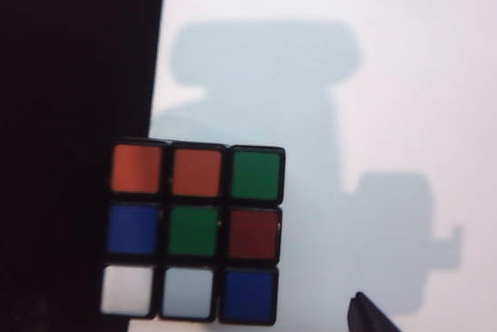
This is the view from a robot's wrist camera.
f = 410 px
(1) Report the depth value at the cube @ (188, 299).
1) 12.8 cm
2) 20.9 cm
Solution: 1) 12.8 cm
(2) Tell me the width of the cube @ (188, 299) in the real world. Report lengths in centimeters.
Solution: 1.6 cm
